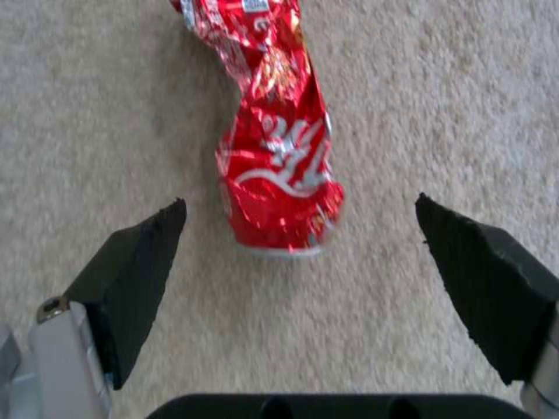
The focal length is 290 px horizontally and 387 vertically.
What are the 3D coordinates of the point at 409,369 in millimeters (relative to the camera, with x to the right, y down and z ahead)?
(89, 84, 197)

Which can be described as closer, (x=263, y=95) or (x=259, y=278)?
(x=263, y=95)

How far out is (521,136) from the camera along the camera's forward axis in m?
0.226

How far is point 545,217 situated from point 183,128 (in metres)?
0.284

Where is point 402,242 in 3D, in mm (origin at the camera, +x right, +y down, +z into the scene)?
(83, 17, 196)

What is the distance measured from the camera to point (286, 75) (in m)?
0.125

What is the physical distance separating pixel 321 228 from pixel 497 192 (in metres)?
0.178

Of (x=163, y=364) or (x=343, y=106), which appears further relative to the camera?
(x=343, y=106)

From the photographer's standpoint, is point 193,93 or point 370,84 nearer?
point 193,93

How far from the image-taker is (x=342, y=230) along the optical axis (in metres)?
0.183

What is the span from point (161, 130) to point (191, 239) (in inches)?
1.89

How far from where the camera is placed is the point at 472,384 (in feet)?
0.695

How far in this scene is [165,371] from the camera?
0.506 feet

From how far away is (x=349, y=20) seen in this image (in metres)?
0.186

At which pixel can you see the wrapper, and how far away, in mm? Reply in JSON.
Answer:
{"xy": [276, 163], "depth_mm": 125}

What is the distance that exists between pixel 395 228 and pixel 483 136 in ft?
0.310

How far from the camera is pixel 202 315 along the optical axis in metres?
0.160

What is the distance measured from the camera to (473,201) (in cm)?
21.3
